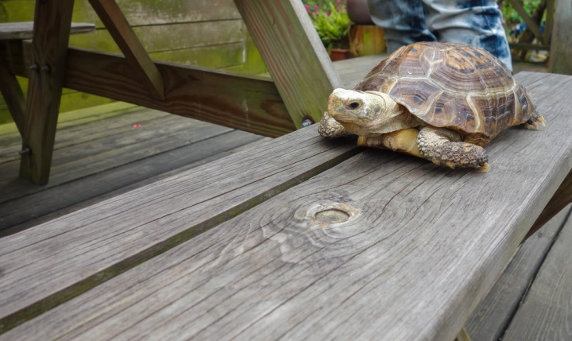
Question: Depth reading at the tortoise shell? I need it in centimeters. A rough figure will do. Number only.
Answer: 74

